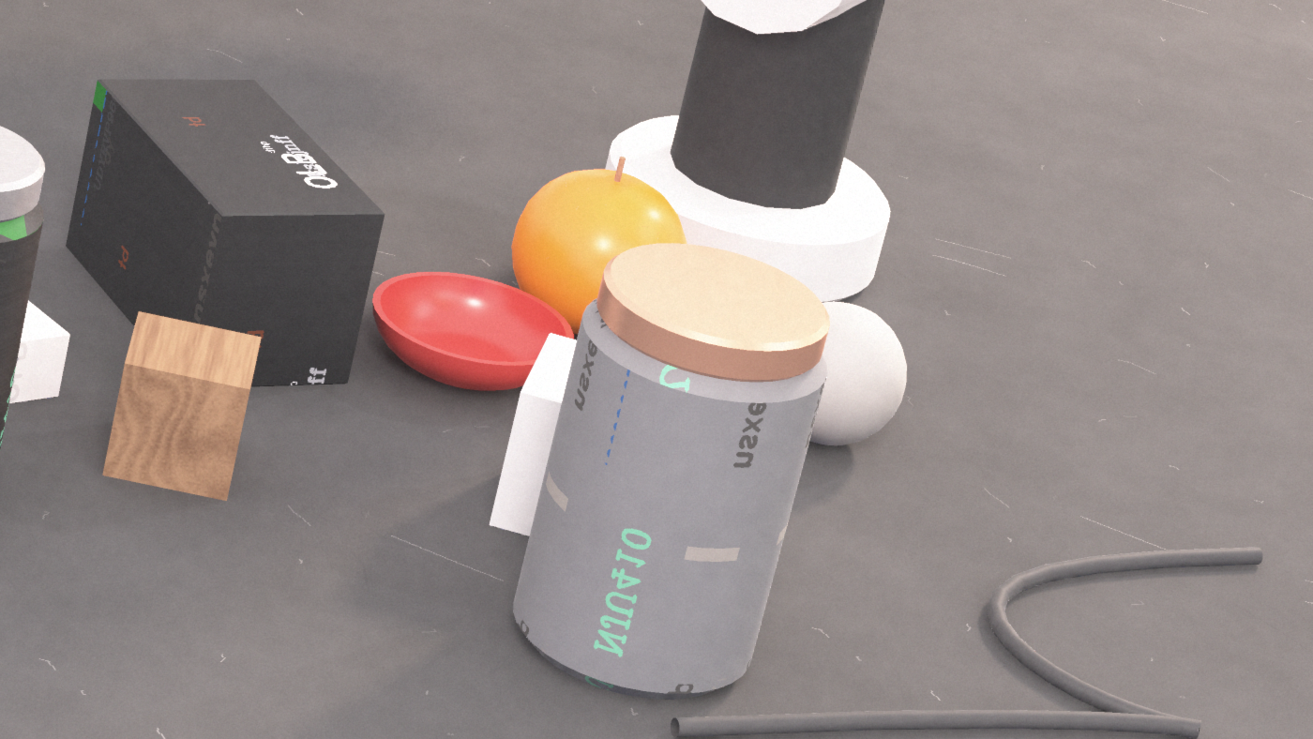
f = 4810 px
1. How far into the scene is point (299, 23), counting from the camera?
The distance from the camera to point (299, 23) is 2.17m.
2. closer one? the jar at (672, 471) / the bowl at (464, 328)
The nearer to the camera, of the jar at (672, 471) and the bowl at (464, 328), is the jar.
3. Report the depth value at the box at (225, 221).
Looking through the camera, the box at (225, 221) is about 1.78m away.
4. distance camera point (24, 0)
The distance between the lens and point (24, 0) is 2.13m.
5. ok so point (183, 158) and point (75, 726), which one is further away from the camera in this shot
Of point (183, 158) and point (75, 726), the one farther from the camera is point (183, 158).
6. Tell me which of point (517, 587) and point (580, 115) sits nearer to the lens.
Between point (517, 587) and point (580, 115), the one more in the foreground is point (517, 587).
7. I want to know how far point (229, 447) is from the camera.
In camera coordinates, point (229, 447) has a depth of 1.73m.
